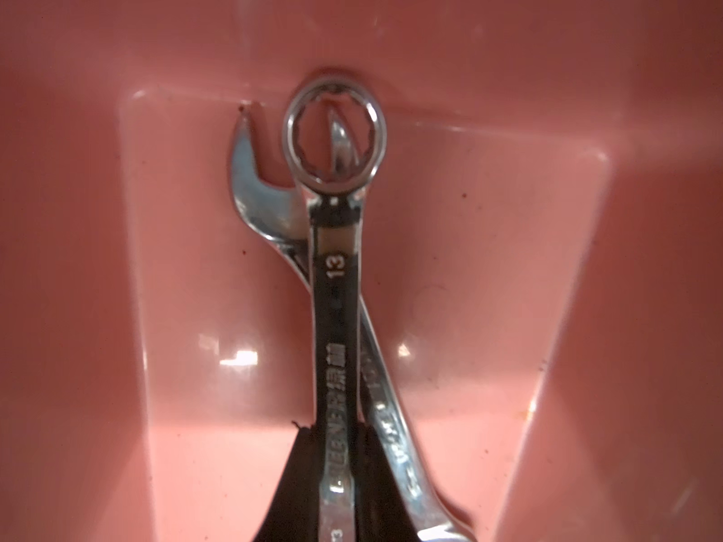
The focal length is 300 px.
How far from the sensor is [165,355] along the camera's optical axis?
90 mm

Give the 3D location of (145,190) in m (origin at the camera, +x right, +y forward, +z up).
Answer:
(-0.058, 0.077, 0.020)

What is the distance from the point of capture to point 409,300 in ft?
0.310

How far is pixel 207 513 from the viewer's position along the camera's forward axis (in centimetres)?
10.9

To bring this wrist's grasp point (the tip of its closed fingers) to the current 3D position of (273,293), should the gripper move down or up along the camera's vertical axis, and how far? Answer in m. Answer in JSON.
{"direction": "up", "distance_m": 0.044}

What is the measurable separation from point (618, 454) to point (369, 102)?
10.8cm

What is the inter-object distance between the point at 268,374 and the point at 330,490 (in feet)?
0.119

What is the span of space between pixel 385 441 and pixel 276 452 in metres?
0.038

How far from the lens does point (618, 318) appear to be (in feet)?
0.285

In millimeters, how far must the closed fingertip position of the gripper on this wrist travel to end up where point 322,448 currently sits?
12

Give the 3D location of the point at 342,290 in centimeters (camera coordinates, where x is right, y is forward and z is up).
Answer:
(-0.5, 8.0, -0.5)

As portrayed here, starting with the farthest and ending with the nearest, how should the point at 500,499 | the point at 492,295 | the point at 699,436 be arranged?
1. the point at 500,499
2. the point at 492,295
3. the point at 699,436

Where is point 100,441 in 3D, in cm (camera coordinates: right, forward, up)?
(-7.1, 7.7, -4.3)

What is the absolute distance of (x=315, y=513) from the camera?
0.212ft

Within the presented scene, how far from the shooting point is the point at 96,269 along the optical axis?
7.1 cm

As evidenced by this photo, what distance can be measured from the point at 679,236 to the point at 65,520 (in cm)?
15.7

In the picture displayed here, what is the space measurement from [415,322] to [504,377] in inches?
1.48

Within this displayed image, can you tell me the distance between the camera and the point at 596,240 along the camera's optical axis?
9.3 centimetres

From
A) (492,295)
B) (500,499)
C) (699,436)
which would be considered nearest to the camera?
(699,436)

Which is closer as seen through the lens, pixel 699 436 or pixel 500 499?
pixel 699 436

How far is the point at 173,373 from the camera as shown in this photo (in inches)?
3.61

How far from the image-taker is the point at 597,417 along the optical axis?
9.2cm

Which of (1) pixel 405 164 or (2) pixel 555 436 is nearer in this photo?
(1) pixel 405 164

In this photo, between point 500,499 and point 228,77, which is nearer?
point 228,77

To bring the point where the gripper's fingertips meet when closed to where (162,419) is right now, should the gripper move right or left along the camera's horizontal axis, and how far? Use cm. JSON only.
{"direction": "left", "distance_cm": 5.9}

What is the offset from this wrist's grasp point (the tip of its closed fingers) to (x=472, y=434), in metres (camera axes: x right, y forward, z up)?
(0.046, 0.016, -0.004)
